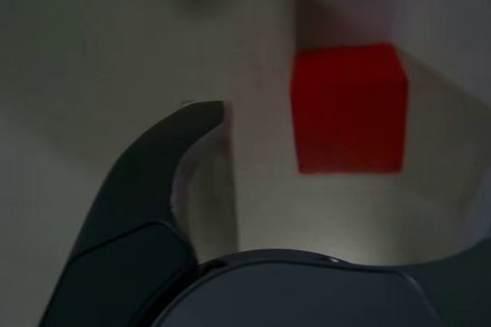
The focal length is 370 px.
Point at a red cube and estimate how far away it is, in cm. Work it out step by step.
Position in the image: (349, 90)
Endpoints: (292, 110), (406, 107)
Apparent size = √((406 - 292)² + (110 - 107)²) = 114 px
Real size ≈ 3.6 cm
Distance = focal length × real size / apparent size = 370 × 3.6 / 114 = 11.7 cm
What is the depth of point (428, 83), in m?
0.153
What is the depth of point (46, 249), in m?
0.295
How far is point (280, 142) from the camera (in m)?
0.186
